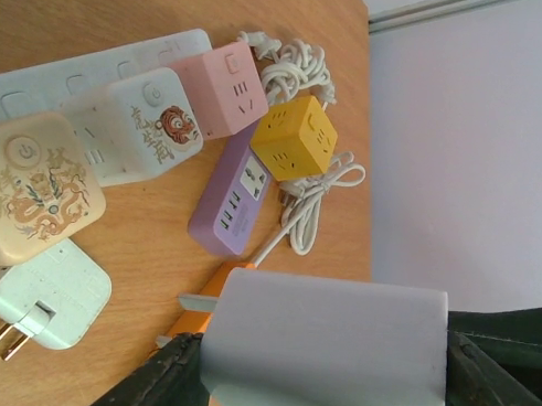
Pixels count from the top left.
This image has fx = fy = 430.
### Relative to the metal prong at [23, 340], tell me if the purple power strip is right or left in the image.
Right.

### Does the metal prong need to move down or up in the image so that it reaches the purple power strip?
Up.

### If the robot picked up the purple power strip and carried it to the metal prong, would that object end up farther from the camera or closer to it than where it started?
Closer.

